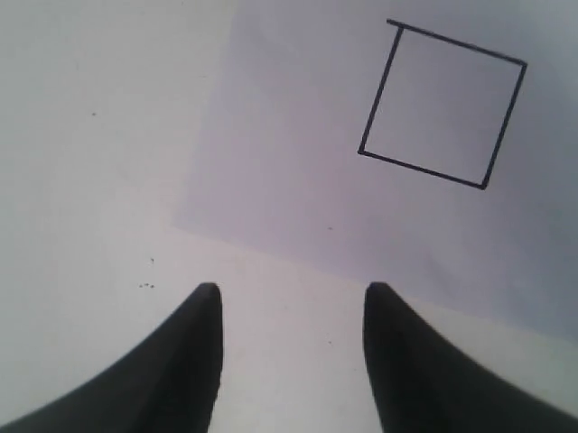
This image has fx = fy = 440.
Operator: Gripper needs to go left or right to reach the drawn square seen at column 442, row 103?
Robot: Right.
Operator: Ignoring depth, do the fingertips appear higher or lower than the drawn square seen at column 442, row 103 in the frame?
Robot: Lower.
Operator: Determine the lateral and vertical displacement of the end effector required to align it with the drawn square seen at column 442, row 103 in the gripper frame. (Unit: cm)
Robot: 9.3 cm right and 2.9 cm up.
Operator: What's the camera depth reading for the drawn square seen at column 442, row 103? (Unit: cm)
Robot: Roughly 27.3 cm.
